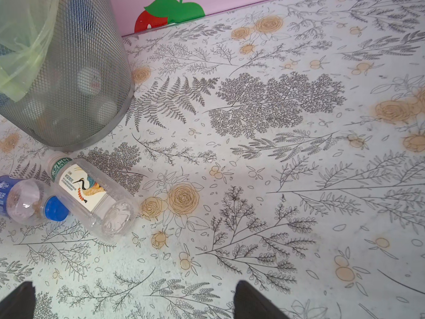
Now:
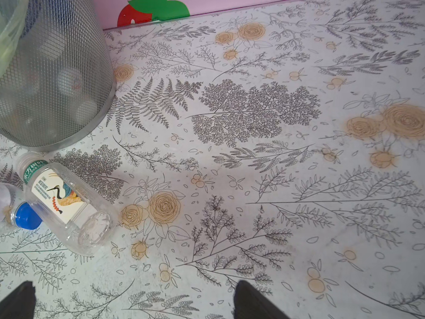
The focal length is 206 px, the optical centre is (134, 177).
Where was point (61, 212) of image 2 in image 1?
[86, 201]
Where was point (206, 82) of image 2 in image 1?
[222, 77]
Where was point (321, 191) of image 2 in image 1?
[348, 178]
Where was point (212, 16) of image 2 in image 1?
[228, 14]
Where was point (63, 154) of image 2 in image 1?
[86, 153]
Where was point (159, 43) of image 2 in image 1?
[175, 44]
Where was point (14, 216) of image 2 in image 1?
[43, 208]
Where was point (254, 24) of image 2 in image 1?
[271, 17]
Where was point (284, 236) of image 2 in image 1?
[308, 224]
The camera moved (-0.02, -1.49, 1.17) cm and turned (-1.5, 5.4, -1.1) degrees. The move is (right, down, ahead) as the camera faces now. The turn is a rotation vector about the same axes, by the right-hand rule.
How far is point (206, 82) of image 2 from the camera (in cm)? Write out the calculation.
Match in image 1: (222, 77)
Lens distortion: small, but non-square pixels can throw off triangulation
Depth by eye ≈ 30.9 cm
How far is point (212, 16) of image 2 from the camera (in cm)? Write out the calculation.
Match in image 1: (228, 14)
Lens distortion: small, but non-square pixels can throw off triangulation
Depth by eye ≈ 36.3 cm
